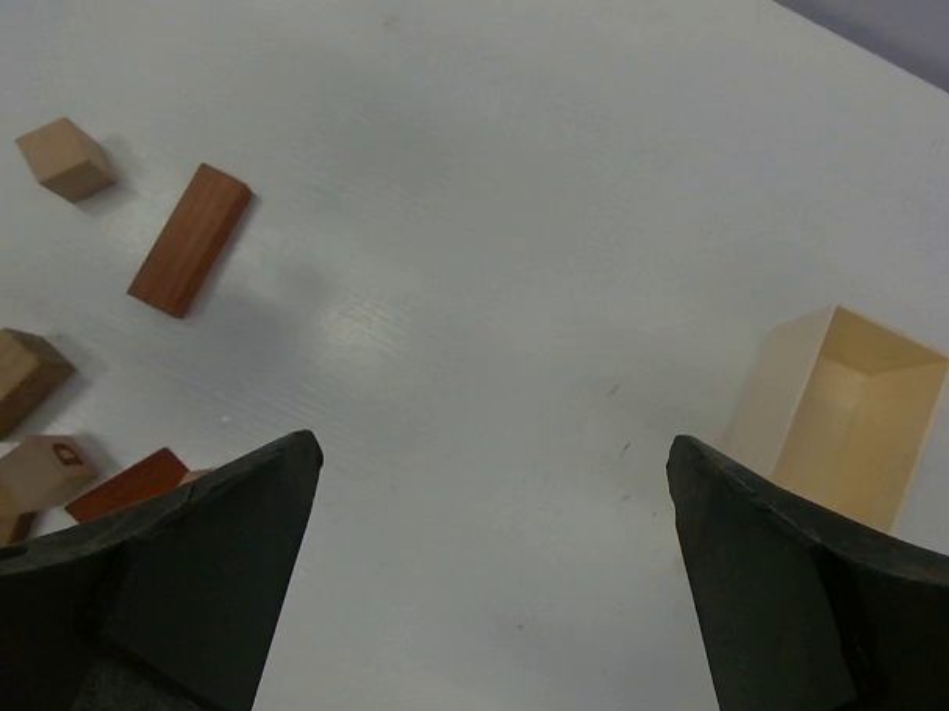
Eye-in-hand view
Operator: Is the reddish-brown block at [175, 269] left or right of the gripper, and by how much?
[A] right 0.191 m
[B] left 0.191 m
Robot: [B]
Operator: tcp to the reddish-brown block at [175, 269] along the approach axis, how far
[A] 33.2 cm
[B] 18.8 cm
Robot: [B]
